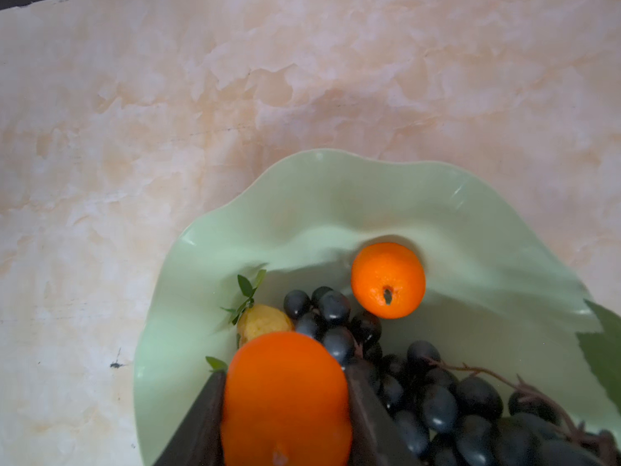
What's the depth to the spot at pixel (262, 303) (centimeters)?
19.4 cm
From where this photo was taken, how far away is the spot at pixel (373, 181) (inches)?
5.7 in
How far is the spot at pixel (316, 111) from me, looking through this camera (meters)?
0.202 m
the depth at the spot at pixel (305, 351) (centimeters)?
8.5 cm
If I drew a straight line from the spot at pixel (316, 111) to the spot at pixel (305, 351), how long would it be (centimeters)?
16.5 cm
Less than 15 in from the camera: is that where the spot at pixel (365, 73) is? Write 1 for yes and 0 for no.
1
